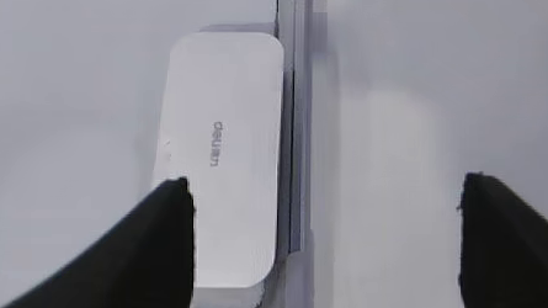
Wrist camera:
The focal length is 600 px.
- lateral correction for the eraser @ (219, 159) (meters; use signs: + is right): -0.049
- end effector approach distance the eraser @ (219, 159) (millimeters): 160
